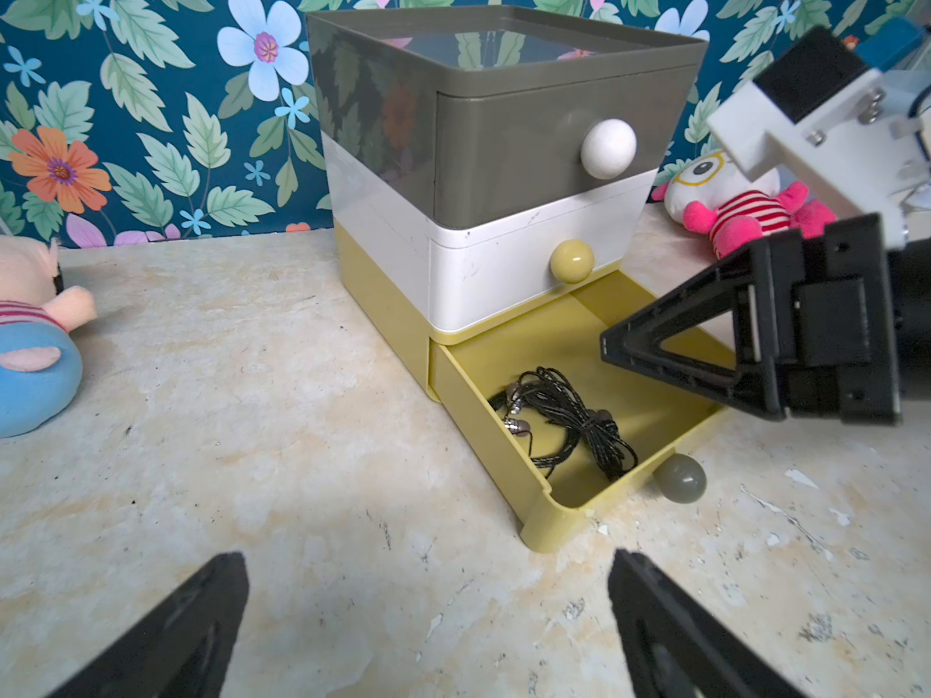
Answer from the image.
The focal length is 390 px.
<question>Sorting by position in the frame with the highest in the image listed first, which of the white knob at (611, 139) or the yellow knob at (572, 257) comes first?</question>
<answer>the white knob</answer>
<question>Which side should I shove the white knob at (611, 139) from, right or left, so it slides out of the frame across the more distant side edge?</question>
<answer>right</answer>
